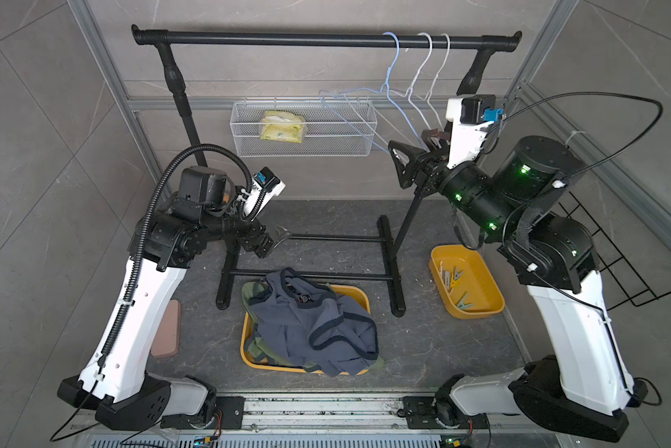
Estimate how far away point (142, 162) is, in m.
1.076
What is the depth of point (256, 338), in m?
0.798
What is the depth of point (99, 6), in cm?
75.5
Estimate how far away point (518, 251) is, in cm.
35.6
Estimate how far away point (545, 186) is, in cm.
32.2
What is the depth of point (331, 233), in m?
1.131
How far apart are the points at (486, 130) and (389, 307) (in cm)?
69.0
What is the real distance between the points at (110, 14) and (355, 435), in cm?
122.9
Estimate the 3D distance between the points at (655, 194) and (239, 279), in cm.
101.2
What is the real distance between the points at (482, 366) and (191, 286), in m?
0.902
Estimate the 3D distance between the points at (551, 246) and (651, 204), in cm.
44.2
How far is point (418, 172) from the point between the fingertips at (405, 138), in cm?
9.2
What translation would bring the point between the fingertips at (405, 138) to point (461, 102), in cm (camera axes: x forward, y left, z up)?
-11.9, -2.8, 1.0
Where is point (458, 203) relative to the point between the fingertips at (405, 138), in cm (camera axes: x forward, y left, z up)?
-7.8, -4.6, -11.4
